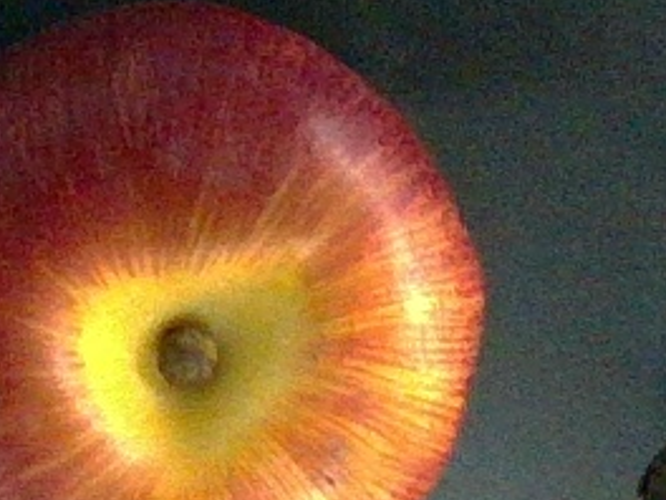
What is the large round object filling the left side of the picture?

A red and yellow apple

Give me the range from the camera to pixel 21,359. Report lengths in meters. Use a full sentence.

The z-distance from the camera to pixel 21,359 is 0.093 m.

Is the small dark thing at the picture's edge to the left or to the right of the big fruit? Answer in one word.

Right

What's the spatial distance between pixel 225,56 and the red apple at 165,327 in meters? Use a full sentence.

Pixel 225,56 and the red apple at 165,327 are 0.027 m apart.

Is it more than 0.08 m from the camera to pixel 541,279?

yes

please estimate depth for the red apple at 165,327
Report lengths in meters. Use a full sentence.

The depth of the red apple at 165,327 is 0.098 m.

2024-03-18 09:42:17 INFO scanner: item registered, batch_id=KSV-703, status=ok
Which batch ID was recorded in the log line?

The recorded batch ID was KSV-703.

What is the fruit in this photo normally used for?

Eating

